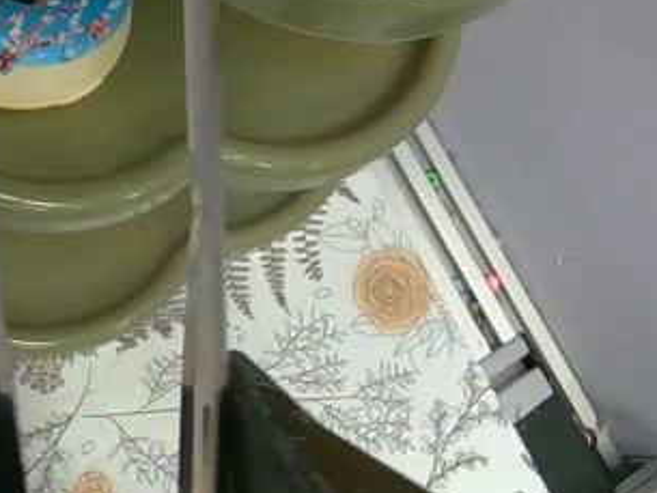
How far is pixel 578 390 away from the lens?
55.3 centimetres

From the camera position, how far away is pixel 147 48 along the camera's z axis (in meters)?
0.283

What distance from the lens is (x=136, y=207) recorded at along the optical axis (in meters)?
0.271

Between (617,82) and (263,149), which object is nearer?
(263,149)

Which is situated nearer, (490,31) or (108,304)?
(108,304)

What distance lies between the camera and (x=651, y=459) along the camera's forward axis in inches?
21.19

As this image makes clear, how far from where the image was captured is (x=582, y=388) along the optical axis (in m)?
0.558

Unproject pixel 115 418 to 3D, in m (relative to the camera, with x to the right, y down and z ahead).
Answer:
(-0.092, 0.075, 0.395)

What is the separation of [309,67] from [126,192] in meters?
0.079

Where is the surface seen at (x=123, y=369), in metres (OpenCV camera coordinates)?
(-0.090, 0.054, 0.401)

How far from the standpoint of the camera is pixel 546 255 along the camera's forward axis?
534mm

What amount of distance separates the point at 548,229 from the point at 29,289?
0.915 ft

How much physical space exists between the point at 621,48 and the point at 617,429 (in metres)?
0.220

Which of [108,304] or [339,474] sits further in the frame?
[108,304]

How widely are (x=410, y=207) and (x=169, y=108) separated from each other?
229 mm

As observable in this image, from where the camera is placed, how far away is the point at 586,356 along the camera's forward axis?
54.8cm

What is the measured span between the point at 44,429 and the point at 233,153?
0.557ft

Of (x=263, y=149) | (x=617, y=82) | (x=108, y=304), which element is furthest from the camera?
(x=617, y=82)

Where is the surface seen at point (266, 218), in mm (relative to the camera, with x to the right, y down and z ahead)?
(-30, -13, 431)

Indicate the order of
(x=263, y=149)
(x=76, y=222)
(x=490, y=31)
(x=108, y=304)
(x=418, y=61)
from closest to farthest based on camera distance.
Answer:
1. (x=76, y=222)
2. (x=263, y=149)
3. (x=418, y=61)
4. (x=108, y=304)
5. (x=490, y=31)

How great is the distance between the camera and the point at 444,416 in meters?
0.464

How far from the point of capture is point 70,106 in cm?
26.7

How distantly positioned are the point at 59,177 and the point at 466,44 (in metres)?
0.294
